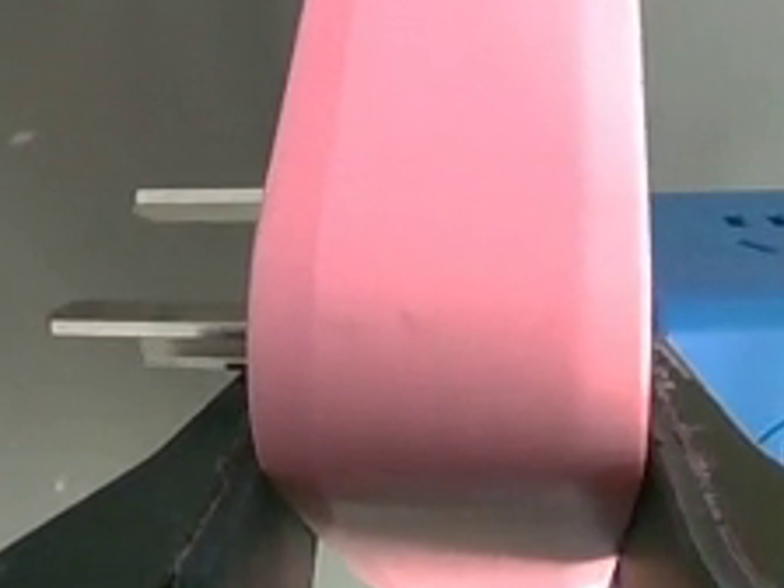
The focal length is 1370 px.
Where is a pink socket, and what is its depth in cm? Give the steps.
Location: (449, 260)
Edges: (285, 104), (642, 104)
Apparent size = 642 - 285 = 357 px
Actual size: about 3.1 cm
Depth = focal length * actual size / apparent size = 1370 * 3.1 / 357 = 11.9 cm
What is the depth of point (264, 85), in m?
0.222
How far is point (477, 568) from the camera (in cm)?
13.4
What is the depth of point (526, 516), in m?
0.117
